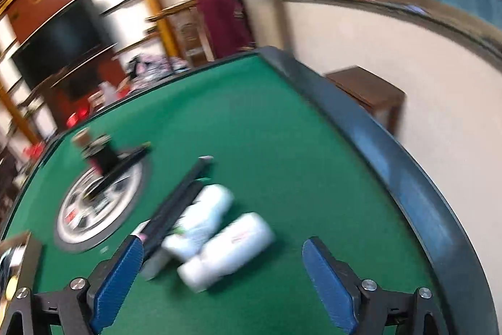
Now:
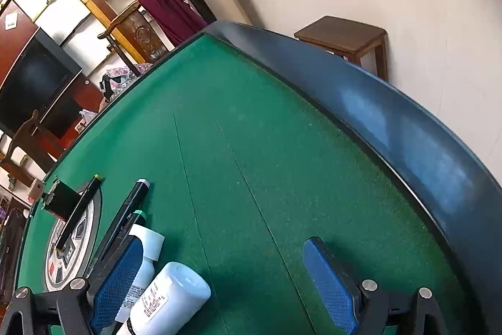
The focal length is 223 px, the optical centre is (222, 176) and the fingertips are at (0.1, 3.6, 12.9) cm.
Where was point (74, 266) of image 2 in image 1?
[107, 217]
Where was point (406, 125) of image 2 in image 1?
[405, 176]
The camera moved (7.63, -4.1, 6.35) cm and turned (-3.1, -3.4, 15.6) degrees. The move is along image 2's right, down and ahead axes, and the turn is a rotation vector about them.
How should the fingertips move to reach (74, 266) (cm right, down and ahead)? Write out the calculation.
Match in image 1: (107, 217)
Lens distortion: too large to triangulate
Estimated depth ≈ 24.0 cm
Right of the camera ≈ -20.6 cm
Down from the camera ≈ 12.5 cm
Offset = (right, down, depth) - fingertips = (-20.6, 12.5, 24.0) - (0.1, 3.6, 12.9) = (-20.7, 8.9, 11.1) cm
Between the fingers? no
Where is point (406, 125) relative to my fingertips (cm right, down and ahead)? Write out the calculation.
Match in image 1: (405, 176)
Lens distortion: too large to triangulate
Estimated depth ≈ 11.6 cm
Right of the camera ≈ 13.3 cm
Down from the camera ≈ -3.7 cm
Offset = (right, down, depth) - fingertips = (13.3, -3.7, 11.6) - (0.1, 3.6, 12.9) = (13.2, -7.3, -1.3) cm
Between the fingers? no
